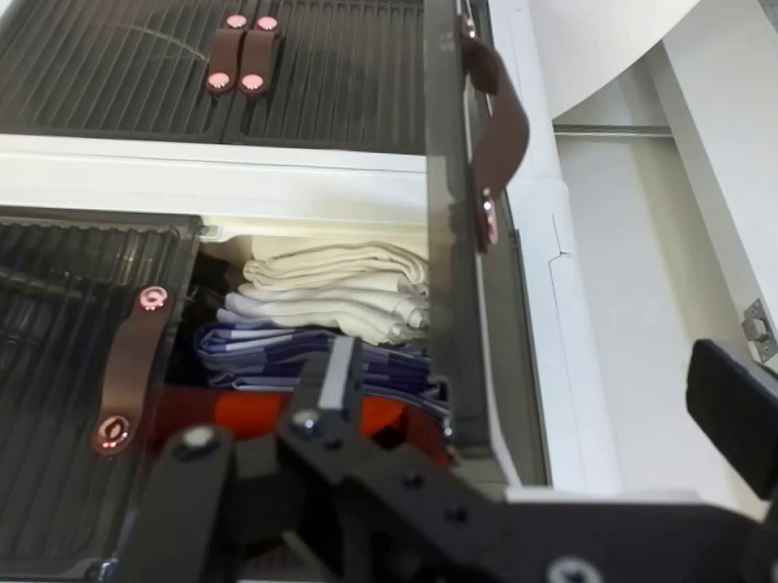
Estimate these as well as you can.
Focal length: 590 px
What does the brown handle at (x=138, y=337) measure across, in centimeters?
2.1 cm
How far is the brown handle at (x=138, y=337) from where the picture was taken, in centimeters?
29.8 cm
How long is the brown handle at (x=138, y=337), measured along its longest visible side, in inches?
3.6 in
